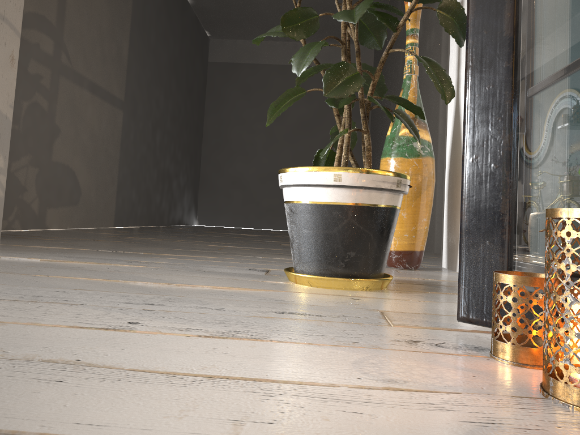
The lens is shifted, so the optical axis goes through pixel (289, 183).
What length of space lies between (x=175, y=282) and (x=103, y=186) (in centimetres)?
345

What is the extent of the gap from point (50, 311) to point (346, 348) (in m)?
0.45

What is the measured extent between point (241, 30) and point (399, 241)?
642 centimetres

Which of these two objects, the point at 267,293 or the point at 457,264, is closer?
the point at 267,293

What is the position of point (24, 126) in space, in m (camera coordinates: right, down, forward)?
(-1.65, -0.36, 3.12)

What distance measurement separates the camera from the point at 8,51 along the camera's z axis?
2.22 metres

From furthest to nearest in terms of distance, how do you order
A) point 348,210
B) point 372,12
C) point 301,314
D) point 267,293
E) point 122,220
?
point 122,220, point 372,12, point 348,210, point 267,293, point 301,314

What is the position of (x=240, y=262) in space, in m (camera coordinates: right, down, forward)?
(-0.18, 0.28, 1.78)

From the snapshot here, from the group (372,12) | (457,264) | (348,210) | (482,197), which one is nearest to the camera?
(482,197)

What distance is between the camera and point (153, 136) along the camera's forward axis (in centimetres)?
556

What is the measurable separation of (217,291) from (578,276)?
693mm

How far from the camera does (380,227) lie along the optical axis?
1.25 metres

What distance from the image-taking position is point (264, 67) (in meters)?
7.99

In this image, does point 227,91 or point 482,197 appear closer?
point 482,197

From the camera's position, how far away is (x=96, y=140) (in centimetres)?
414

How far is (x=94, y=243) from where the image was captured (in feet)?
7.65

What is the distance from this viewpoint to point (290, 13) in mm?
1382

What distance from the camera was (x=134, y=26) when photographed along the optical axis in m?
4.84

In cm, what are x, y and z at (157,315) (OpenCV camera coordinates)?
(-21, 21, 78)

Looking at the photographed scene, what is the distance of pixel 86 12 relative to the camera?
12.6ft

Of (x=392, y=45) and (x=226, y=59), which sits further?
(x=226, y=59)

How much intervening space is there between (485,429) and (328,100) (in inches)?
39.6

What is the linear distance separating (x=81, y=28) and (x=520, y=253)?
150 inches
